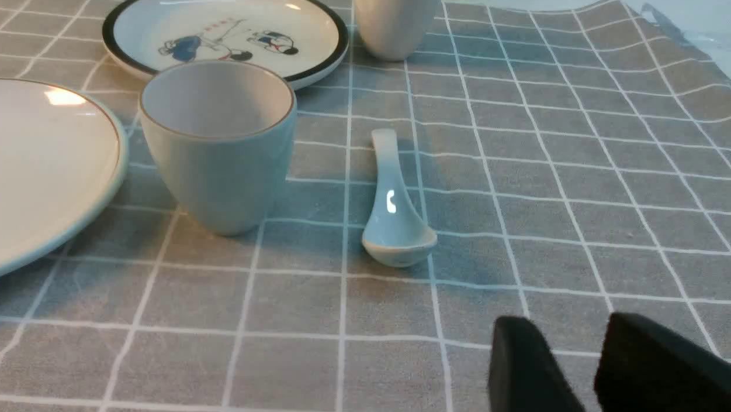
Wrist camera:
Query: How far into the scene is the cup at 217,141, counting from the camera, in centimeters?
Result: Roughly 23.9 centimeters from the viewpoint.
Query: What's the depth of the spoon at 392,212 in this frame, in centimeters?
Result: Close to 31.6 centimeters.
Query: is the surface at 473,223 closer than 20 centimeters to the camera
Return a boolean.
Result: False
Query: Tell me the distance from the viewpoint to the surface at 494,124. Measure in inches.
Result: Roughly 16.2 inches from the viewpoint.
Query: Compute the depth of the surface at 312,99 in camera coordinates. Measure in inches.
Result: Estimated at 16.3 inches.
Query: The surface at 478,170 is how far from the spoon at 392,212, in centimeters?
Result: Roughly 8.6 centimeters in a straight line.
